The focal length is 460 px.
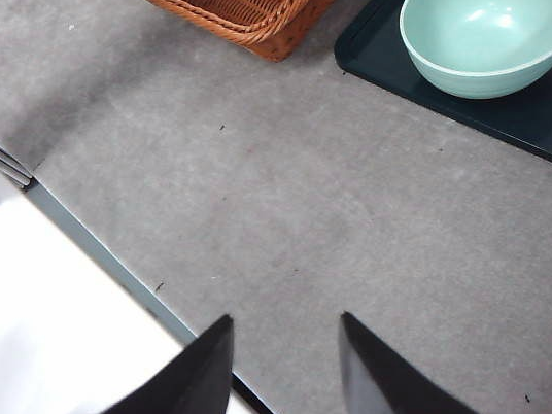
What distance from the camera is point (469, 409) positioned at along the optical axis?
76 millimetres

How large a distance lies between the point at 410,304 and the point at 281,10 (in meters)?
0.26

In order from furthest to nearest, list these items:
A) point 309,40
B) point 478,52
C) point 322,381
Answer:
point 309,40 → point 478,52 → point 322,381

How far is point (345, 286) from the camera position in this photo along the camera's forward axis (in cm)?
33.1

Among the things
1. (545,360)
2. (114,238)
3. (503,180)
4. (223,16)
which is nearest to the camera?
(545,360)

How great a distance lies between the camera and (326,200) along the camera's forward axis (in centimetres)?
36.7

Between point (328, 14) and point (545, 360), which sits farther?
point (328, 14)

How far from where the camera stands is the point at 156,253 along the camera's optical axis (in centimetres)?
39.8

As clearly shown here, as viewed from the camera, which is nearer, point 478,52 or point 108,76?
point 478,52

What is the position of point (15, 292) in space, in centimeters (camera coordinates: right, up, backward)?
(-23.7, -7.9, -42.8)

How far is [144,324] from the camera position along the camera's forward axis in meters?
0.37

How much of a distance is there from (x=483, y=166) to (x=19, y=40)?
59.3 centimetres

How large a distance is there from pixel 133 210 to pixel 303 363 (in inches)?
8.40

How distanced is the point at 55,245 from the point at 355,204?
0.28m

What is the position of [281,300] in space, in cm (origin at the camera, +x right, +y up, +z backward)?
(0.4, -6.9, -34.2)

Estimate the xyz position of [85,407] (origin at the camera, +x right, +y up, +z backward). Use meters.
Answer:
(-0.144, -0.153, -0.354)

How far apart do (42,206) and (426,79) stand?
38.3 centimetres

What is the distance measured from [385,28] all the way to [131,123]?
264mm

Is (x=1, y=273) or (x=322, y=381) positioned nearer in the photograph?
(x=322, y=381)

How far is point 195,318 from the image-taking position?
359 mm

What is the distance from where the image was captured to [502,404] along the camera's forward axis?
26.9cm

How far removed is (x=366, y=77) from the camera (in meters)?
0.41

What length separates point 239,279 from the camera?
361mm
